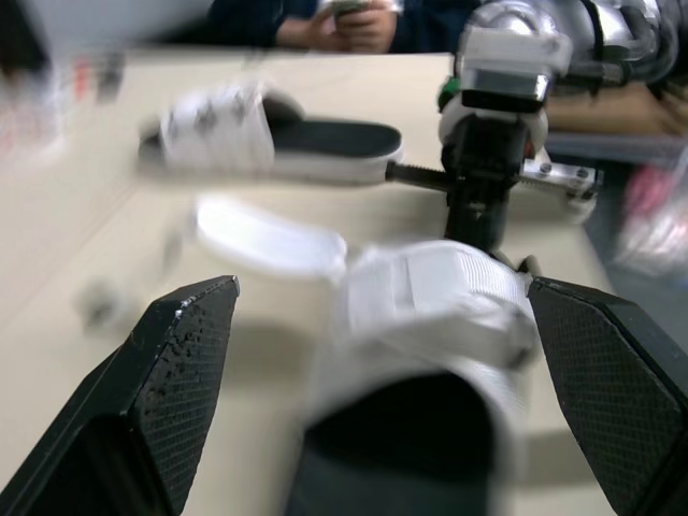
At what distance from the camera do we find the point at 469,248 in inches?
6.45

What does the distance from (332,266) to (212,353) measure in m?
0.13

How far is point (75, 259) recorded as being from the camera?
0.999 feet

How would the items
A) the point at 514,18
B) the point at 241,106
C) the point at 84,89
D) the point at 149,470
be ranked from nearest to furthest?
the point at 149,470 → the point at 514,18 → the point at 241,106 → the point at 84,89

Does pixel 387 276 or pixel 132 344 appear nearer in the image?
pixel 132 344

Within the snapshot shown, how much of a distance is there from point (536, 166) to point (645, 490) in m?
0.23

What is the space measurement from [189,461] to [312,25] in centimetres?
111.5

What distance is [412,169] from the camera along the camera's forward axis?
10.77 inches

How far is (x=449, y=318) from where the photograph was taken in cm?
13.8

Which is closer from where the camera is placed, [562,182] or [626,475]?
[626,475]

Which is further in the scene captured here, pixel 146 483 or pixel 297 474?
pixel 297 474

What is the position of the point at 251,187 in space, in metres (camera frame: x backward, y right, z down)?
(-0.372, -0.084, -0.062)

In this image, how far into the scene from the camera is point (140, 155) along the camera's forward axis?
425 mm

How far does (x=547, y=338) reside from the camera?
95 millimetres

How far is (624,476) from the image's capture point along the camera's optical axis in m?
0.07

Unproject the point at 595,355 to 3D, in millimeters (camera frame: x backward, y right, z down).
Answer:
(-75, 44, 17)

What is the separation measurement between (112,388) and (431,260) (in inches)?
4.73

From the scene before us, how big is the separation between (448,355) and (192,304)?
0.10m

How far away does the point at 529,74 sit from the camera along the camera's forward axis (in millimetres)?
212

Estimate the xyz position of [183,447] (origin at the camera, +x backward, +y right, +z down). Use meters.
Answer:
(-0.070, -0.027, 0.031)

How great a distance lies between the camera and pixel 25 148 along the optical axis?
452 mm

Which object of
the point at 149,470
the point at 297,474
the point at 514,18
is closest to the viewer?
the point at 149,470
